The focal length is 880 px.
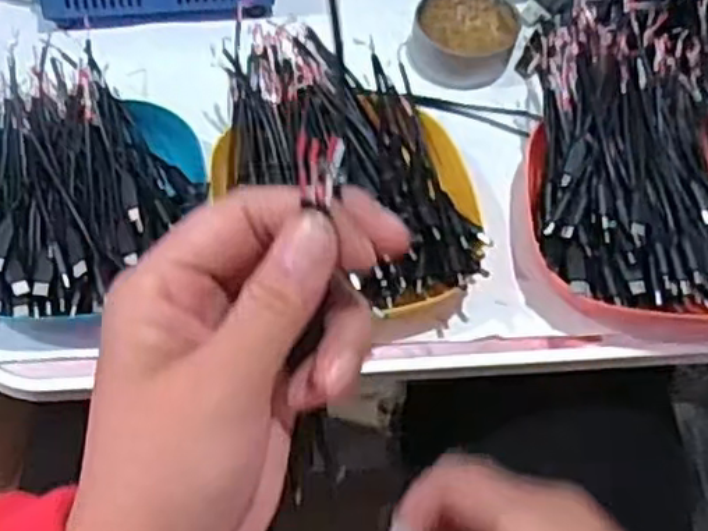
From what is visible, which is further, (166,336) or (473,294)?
(473,294)

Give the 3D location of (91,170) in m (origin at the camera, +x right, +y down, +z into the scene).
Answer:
(-0.139, -0.050, 0.454)

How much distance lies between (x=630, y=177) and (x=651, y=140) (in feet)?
0.10

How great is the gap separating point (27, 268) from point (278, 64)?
6.94 inches

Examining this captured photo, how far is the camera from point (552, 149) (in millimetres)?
492

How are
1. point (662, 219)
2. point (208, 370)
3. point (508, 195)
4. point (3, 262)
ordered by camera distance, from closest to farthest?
point (208, 370), point (3, 262), point (662, 219), point (508, 195)

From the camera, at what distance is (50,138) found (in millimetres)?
458

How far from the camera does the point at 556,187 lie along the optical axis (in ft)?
1.55

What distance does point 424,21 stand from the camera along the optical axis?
1.845 feet

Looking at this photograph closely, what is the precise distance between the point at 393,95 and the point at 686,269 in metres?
0.18

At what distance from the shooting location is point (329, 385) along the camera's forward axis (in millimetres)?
261

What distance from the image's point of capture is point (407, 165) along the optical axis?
47.9 cm

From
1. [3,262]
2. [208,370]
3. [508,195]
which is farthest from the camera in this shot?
[508,195]

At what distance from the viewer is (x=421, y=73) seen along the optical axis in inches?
21.71

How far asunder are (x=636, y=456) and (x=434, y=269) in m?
0.19

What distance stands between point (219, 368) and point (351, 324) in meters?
0.05

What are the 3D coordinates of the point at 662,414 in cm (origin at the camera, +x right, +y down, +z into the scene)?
(18.4, 9.0, 55.6)

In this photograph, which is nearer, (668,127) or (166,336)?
(166,336)

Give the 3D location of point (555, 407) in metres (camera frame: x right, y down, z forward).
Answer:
(0.114, 0.082, 0.522)

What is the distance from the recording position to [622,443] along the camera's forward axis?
0.53 m

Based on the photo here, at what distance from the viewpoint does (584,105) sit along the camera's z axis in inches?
19.39

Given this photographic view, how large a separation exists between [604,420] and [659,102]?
7.09 inches
